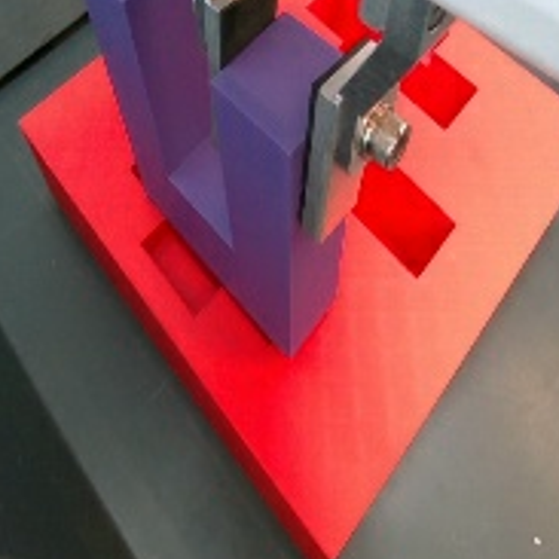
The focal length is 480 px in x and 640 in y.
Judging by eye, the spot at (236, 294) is 8.2 inches from the camera.
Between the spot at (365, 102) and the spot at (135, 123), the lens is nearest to the spot at (365, 102).
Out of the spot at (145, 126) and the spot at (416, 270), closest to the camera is the spot at (145, 126).
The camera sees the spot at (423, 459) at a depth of 9.9 inches.
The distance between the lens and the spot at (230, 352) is 8.3 inches.
